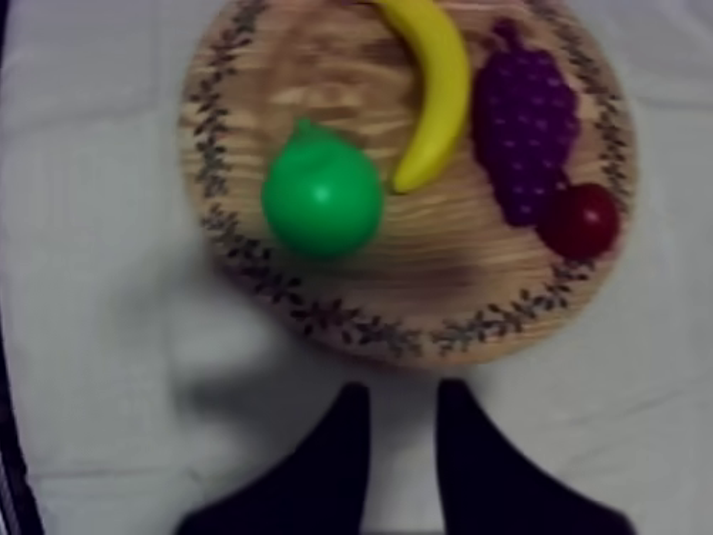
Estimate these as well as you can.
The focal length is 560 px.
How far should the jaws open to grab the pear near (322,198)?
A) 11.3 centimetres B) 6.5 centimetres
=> B
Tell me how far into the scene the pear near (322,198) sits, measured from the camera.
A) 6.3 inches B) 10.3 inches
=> B
